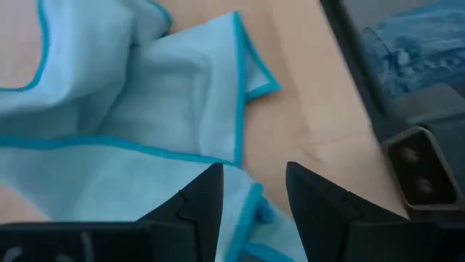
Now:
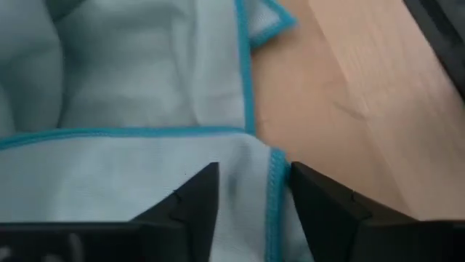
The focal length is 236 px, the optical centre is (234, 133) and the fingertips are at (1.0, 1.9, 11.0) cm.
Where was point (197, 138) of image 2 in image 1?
[197, 163]
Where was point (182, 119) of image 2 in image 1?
[190, 148]
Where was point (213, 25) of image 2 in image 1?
[222, 83]
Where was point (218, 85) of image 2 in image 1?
[219, 124]
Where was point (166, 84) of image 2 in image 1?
[181, 116]
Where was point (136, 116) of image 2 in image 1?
[154, 138]
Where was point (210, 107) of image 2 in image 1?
[211, 139]
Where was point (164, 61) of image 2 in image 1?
[182, 100]
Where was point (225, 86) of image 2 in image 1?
[224, 126]
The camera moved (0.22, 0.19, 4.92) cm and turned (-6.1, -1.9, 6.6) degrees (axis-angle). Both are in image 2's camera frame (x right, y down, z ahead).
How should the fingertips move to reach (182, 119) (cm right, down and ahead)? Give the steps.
Match in image 1: (190, 148)
Lens distortion: small
Corrected for the turn = (190, 148) rotated by (6.1, 1.9, -6.6) degrees = (199, 127)
Disparity in x = 199 - 182 = 17 px
Pixels from centre = 199 - 234 = -35 px
Depth = (focal length · move right - pixels from centre · move ahead) / disparity = (236 · 0.22 - (-35) · 4.92) / 17 = (51.92 - (-172.2)) / 17 = 224.12 / 17 = 13.2 cm
Right of the camera = (x - centre x) · depth / focal length = (182 - 234) · 13.2 / 236 = -2.9 cm
Down from the camera = (y - centre y) · depth / focal length = (119 - 133) · 13.2 / 236 = -0.8 cm
Offset = (right, down, depth) - fingertips = (-2.9, -0.8, 13.2) - (1.0, 1.9, 11.0) = (-3.9, -2.7, 2.2) cm
Would closing now pinch that exact spot? no
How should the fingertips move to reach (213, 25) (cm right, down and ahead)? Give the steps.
Match in image 1: (222, 83)
Lens distortion: small
Corrected for the turn = (222, 83) rotated by (6.1, 1.9, -6.6) degrees = (222, 58)
Disparity in y = 58 - 25 = 33 px
Pixels from centre = 58 - 133 = -75 px
Depth = (focal length · move down - pixels from centre · move ahead) / disparity = (236 · 0.19 - (-75) · 4.92) / 33 = (44.84 - (-369)) / 33 = 413.84 / 33 = 12.5 cm
Right of the camera = (x - centre x) · depth / focal length = (213 - 234) · 12.5 / 236 = -1.1 cm
Down from the camera = (y - centre y) · depth / focal length = (25 - 133) · 12.5 / 236 = -5.7 cm
Offset = (right, down, depth) - fingertips = (-1.1, -5.7, 12.5) - (1.0, 1.9, 11.0) = (-2.1, -7.6, 1.5) cm
Would closing now pinch that exact spot? no
